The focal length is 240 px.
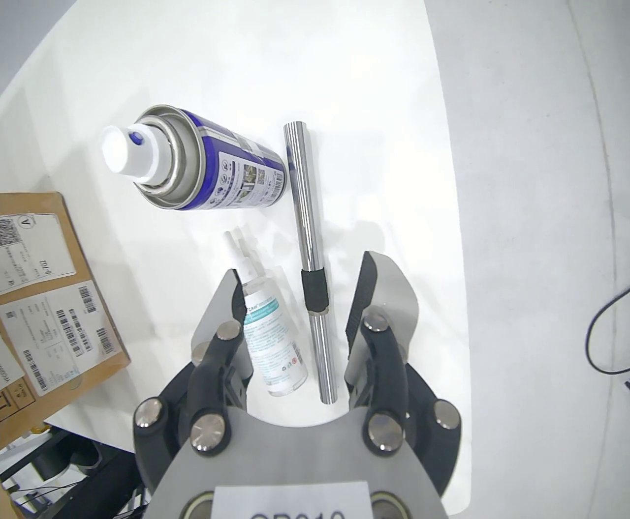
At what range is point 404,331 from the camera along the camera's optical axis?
0.083 m

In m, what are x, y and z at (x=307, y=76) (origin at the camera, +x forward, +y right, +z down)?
(0.161, -0.001, -0.127)

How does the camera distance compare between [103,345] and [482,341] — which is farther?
[103,345]

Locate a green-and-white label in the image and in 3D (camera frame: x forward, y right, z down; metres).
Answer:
(272, 338), at (0.186, -0.028, 0.063)

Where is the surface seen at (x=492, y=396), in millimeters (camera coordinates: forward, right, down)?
(176, 142, 107)

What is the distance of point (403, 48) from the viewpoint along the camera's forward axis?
13.9 centimetres

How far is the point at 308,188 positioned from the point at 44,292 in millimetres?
305

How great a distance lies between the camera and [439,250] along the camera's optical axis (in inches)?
6.39

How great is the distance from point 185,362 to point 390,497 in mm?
289

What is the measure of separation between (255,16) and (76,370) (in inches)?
15.26

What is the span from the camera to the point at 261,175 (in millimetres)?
146

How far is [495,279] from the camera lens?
0.156 metres

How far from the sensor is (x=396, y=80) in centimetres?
14.5

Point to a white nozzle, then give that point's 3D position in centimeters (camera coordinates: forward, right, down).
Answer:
[136,154], at (8.3, -6.2, -3.7)

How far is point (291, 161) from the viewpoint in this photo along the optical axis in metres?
0.165

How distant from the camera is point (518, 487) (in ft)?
0.626

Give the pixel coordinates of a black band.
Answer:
(315, 290)

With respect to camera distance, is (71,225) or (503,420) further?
(71,225)

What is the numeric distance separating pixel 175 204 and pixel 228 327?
0.064m

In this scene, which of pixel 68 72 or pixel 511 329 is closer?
pixel 511 329
